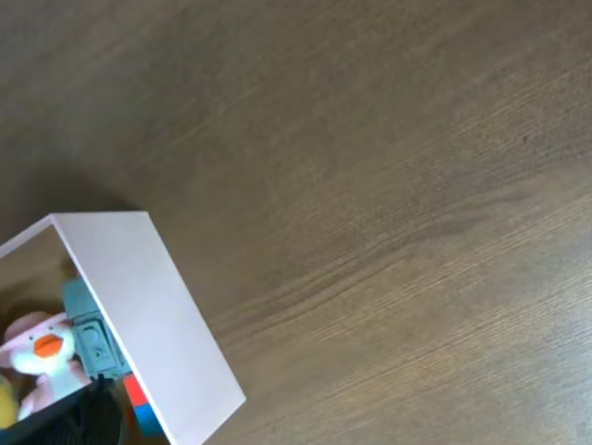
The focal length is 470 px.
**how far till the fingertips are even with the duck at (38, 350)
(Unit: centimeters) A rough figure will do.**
23 cm

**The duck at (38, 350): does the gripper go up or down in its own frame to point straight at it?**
Down

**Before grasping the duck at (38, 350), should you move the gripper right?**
No

